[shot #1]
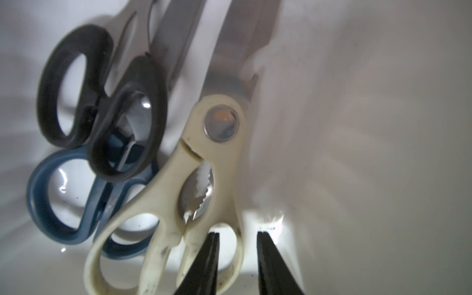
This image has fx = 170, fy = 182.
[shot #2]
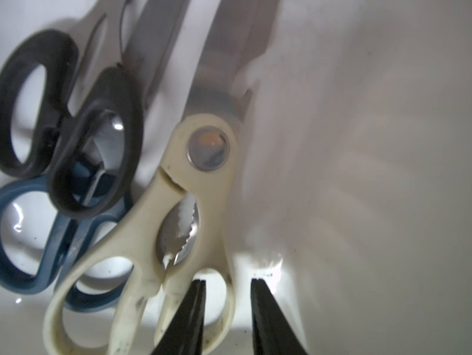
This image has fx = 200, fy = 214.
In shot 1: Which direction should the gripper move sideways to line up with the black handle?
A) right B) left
B) left

